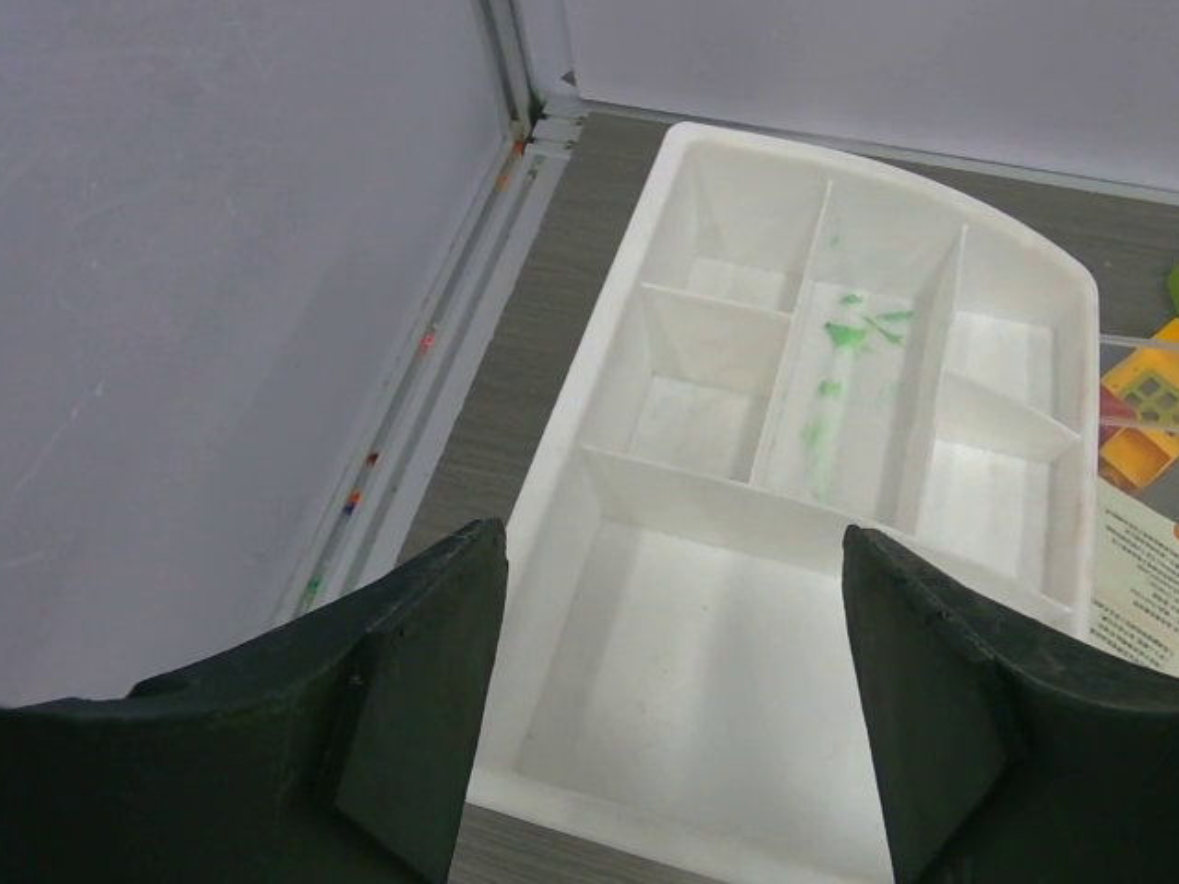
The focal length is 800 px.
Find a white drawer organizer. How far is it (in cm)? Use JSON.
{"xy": [833, 376], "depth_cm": 30.4}
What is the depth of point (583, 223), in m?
0.614
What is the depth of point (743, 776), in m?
0.234
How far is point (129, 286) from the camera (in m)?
0.361
